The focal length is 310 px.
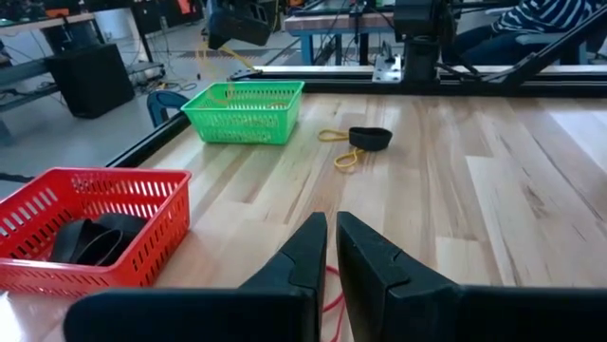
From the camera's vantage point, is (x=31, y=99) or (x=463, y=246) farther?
(x=31, y=99)

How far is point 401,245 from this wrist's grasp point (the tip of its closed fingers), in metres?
0.17

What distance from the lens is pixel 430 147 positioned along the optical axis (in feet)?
1.27

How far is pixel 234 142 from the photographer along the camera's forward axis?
0.43 metres

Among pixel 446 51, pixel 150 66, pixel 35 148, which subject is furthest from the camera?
pixel 150 66

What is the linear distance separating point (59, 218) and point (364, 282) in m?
0.34

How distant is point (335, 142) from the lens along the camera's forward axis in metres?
0.42

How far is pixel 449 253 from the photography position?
24.9cm

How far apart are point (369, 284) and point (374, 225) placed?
22.0 cm

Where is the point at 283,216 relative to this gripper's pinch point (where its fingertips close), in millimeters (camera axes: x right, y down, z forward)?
(-32, 22, 192)

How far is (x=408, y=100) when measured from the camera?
52.3 centimetres

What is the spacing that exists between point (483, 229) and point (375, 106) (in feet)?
0.96

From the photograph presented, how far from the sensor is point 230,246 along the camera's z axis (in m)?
0.27

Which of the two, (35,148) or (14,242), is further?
(35,148)

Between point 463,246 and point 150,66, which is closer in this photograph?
point 463,246

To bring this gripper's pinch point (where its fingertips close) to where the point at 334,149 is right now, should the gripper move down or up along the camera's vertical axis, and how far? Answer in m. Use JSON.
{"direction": "up", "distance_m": 0.050}

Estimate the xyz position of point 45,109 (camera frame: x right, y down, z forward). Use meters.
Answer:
(-2.827, -0.694, 3.298)

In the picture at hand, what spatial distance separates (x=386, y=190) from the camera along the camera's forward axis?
0.32 metres

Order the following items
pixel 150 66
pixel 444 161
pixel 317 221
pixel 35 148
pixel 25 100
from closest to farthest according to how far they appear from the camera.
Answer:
pixel 317 221
pixel 444 161
pixel 35 148
pixel 25 100
pixel 150 66

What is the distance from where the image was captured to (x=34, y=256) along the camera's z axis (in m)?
0.27

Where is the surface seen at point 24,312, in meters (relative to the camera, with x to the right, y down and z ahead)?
(-0.212, 0.104, 0.230)

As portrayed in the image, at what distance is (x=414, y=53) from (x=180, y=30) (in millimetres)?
6410

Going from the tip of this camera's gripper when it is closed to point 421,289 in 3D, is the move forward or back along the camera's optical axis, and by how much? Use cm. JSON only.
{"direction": "back", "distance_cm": 5.2}

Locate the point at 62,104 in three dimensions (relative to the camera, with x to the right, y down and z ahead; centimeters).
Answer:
(-272.9, -78.1, 340.8)

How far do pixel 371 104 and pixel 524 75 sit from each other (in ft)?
0.80

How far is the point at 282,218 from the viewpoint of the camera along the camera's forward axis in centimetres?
30.0

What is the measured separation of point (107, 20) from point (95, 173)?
497.2cm
